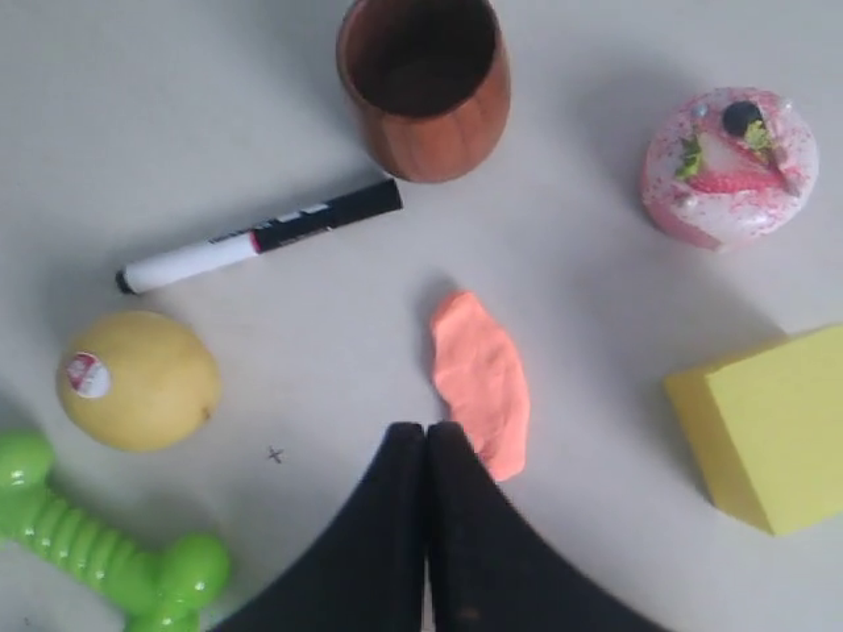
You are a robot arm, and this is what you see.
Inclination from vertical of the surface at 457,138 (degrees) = 6
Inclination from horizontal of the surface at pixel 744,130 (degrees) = 9
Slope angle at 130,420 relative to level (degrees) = 39
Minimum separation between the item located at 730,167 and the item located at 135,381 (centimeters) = 20.3
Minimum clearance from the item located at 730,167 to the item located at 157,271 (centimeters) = 10.9
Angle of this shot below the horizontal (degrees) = 80
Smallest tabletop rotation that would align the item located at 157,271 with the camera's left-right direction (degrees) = 17
